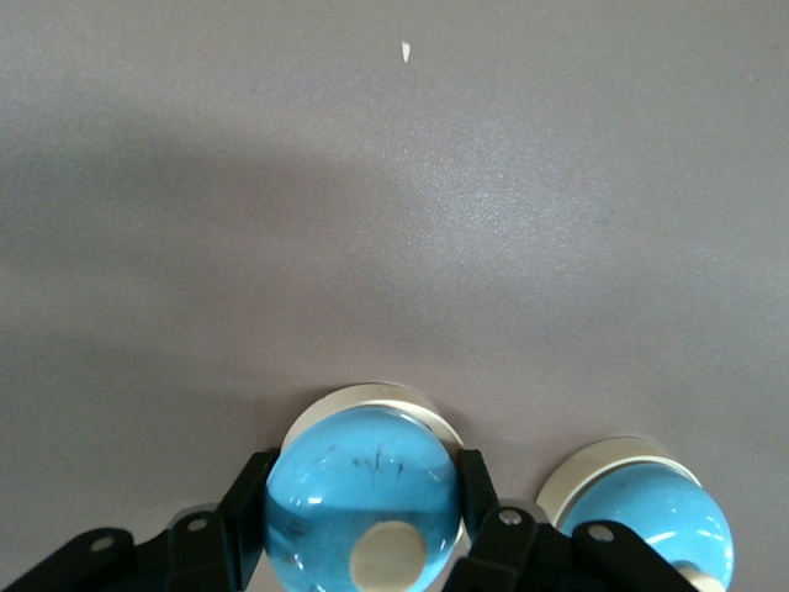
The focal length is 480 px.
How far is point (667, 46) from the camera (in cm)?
14.7
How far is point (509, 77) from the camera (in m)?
0.142
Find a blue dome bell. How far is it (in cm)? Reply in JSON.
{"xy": [364, 487], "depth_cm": 12.0}
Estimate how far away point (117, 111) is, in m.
0.128
